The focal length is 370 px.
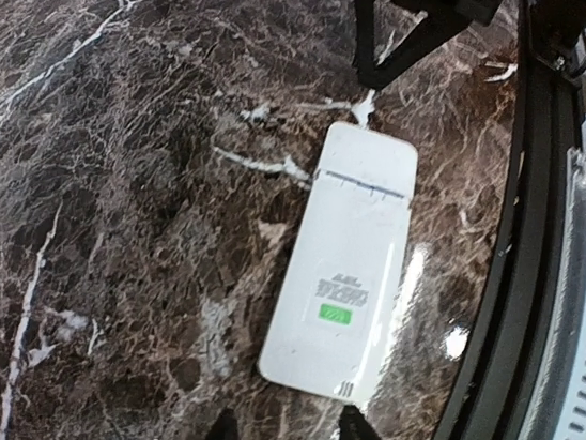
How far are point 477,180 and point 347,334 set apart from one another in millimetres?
140

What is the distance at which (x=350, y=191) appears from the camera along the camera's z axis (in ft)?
0.617

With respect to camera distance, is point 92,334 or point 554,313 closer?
point 92,334

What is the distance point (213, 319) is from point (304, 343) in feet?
0.155

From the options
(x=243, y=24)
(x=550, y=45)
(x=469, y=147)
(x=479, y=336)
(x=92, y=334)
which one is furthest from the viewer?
(x=550, y=45)

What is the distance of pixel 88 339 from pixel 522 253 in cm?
26.0

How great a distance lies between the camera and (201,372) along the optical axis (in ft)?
0.531

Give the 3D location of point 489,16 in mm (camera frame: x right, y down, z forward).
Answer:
(90, -93, 134)

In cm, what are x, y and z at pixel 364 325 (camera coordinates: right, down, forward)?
(3.3, 4.8, 16.2)

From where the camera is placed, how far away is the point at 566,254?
0.207m

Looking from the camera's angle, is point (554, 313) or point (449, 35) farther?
point (554, 313)

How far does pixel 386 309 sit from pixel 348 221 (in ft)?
0.155

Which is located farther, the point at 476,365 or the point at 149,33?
the point at 149,33

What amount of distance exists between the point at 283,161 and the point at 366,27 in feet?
0.296

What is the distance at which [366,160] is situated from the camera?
0.646 ft

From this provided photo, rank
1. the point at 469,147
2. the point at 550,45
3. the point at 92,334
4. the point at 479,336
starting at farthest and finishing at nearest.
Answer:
the point at 550,45 → the point at 469,147 → the point at 479,336 → the point at 92,334

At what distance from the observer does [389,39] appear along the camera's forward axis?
266 mm

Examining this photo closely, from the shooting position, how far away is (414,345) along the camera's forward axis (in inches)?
7.00

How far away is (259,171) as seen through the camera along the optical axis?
8.11 inches

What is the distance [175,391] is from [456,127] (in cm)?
24.0

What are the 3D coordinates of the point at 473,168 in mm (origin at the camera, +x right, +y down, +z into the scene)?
(121, -35, 226)

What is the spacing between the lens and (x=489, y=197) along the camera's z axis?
0.219 metres

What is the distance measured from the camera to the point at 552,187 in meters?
0.230
